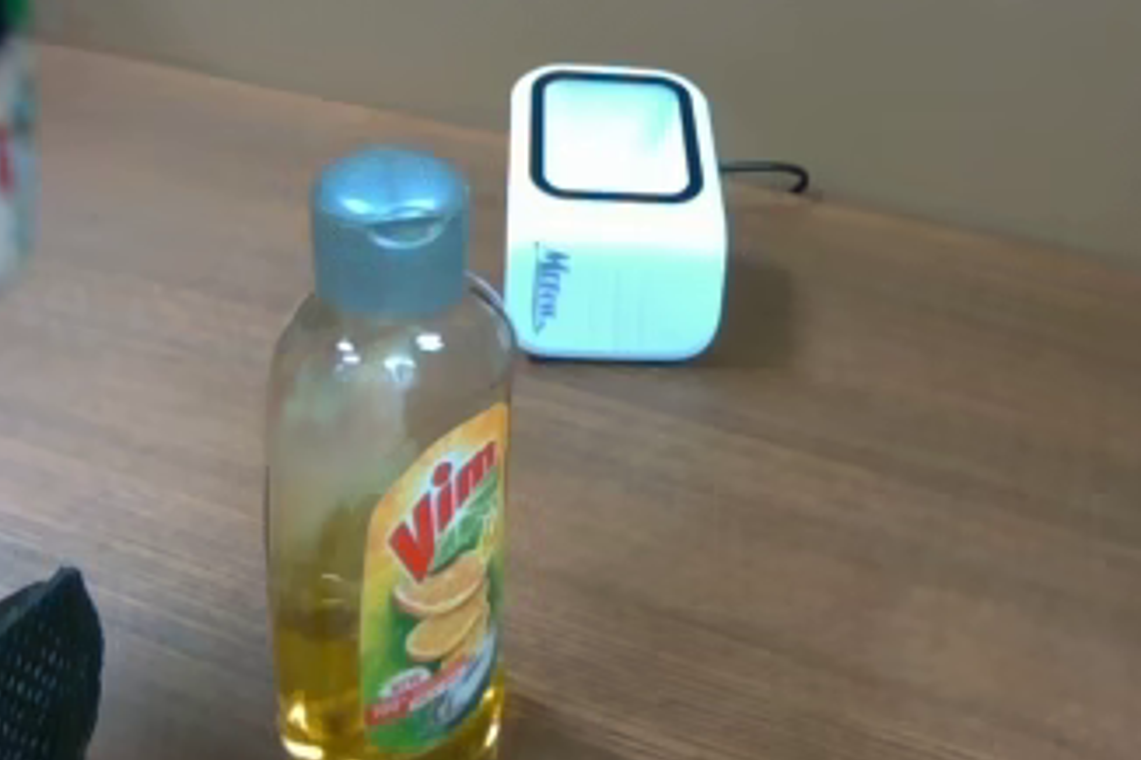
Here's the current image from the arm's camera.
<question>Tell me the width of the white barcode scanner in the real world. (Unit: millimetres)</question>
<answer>roughly 87 mm</answer>
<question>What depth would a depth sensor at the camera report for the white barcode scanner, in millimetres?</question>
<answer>roughly 455 mm</answer>
